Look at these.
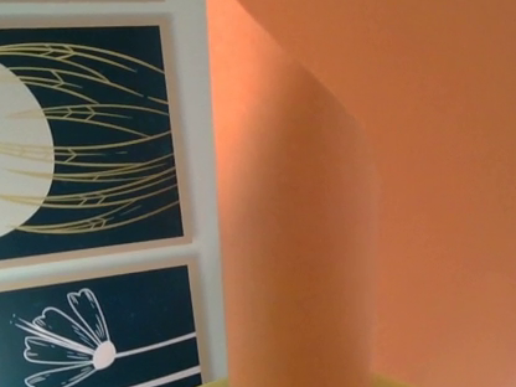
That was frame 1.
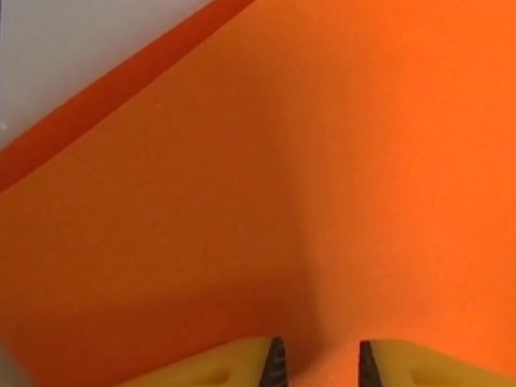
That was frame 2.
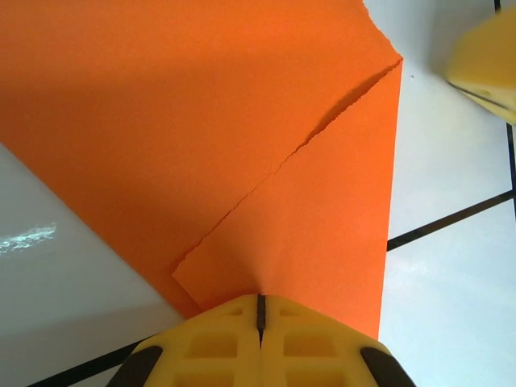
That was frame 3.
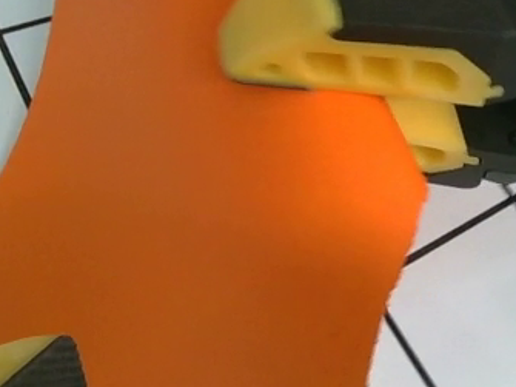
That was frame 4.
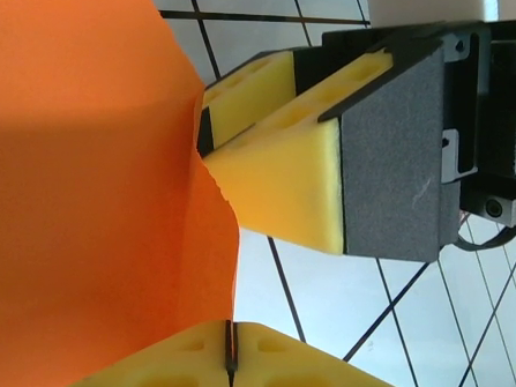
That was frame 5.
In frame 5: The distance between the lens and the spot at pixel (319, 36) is 31.4 centimetres.
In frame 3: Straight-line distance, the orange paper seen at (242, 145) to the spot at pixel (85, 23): 4.8 centimetres.
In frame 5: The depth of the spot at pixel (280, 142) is 11.1 centimetres.
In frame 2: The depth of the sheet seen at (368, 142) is 9.8 centimetres.
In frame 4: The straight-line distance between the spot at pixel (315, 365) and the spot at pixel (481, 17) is 7.8 centimetres.
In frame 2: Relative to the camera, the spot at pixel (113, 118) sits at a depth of 7.9 centimetres.
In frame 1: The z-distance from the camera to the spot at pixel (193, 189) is 73.3 centimetres.
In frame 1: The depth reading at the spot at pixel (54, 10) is 68.9 centimetres.
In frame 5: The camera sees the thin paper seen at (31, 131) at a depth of 13.3 centimetres.
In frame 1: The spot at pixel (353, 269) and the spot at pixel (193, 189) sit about 68.5 centimetres from each other.
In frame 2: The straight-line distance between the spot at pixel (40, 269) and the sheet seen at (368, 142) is 4.5 centimetres.
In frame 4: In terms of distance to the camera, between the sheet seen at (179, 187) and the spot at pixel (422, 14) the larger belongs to the sheet seen at (179, 187).
